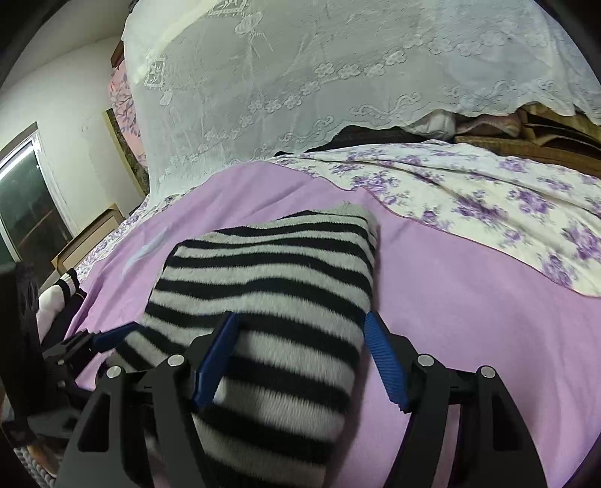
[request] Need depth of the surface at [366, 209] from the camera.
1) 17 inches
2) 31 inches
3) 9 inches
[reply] 3
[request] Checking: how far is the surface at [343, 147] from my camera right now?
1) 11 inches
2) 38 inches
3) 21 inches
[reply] 3
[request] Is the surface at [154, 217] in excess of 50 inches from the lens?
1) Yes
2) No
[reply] 2
